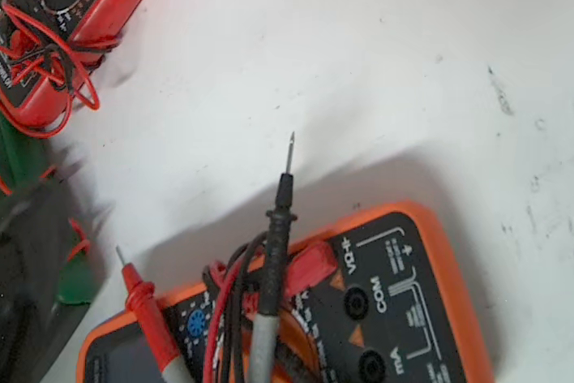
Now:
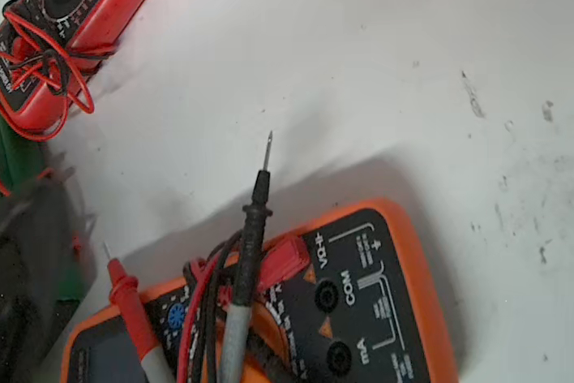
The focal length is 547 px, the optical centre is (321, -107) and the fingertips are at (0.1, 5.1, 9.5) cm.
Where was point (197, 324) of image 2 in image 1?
[221, 332]
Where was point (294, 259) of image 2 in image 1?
[321, 265]
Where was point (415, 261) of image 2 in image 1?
[447, 266]
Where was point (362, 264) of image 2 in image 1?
[393, 270]
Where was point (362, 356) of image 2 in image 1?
[396, 366]
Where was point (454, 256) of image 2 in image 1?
[486, 259]
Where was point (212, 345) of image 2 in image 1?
[238, 355]
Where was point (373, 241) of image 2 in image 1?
[403, 246]
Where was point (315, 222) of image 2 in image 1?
[341, 226]
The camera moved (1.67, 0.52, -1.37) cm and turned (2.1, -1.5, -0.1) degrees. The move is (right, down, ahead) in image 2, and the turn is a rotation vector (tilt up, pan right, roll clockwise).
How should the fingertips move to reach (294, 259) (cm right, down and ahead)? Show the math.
Same point in image 1: (321, 265)
Lens distortion: small
Without the rotation = (321, 265) rotated by (-2.1, 1.5, 0.1) degrees = (335, 295)
Disparity in x = 335 - 294 = 41 px
Pixels from centre = 335 - 321 = 14 px
Depth = (focal length * move right - pixels from centre * move ahead) / disparity = (547 * 1.67 - 14 * (-1.37)) / 41 = (913.49 - (-19.18)) / 41 = 932.67 / 41 = 22.7 cm
Right of the camera ≈ -1.1 cm
Down from the camera ≈ 14.2 cm
Offset = (right, down, depth) - fingertips = (-1.1, 14.2, 22.7) - (0.1, 5.1, 9.5) = (-1.2, 9.1, 13.2) cm
Would closing now pinch that exact spot? no
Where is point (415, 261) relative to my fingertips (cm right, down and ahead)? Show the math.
Same point in image 1: (447, 266)
Lens distortion: small
Without the rotation = (447, 266) rotated by (-2.1, 1.5, 0.1) degrees = (465, 299)
Disparity in x = 465 - 415 = 50 px
Pixels from centre = 465 - 321 = 144 px
Depth = (focal length * move right - pixels from centre * move ahead) / disparity = (547 * 1.67 - 144 * (-1.37)) / 50 = (913.49 - (-197.28)) / 50 = 1110.77 / 50 = 22.2 cm
Right of the camera ≈ 3.8 cm
Down from the camera ≈ 14.0 cm
Offset = (right, down, depth) - fingertips = (3.8, 14.0, 22.2) - (0.1, 5.1, 9.5) = (3.7, 8.9, 12.7) cm
Would closing now pinch that exact spot? no
